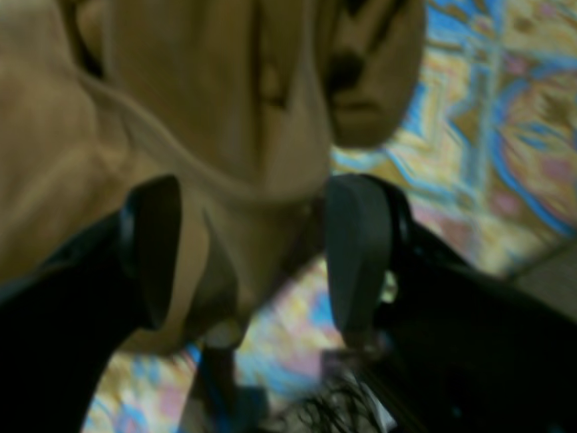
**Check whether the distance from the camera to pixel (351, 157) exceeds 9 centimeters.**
yep

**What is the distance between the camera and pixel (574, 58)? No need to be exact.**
19 centimeters

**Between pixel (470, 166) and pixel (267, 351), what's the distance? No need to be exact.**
13 centimeters

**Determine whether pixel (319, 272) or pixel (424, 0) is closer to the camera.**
pixel (319, 272)

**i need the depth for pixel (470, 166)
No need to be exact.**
18 centimeters

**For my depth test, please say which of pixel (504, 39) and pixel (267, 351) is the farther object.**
pixel (504, 39)

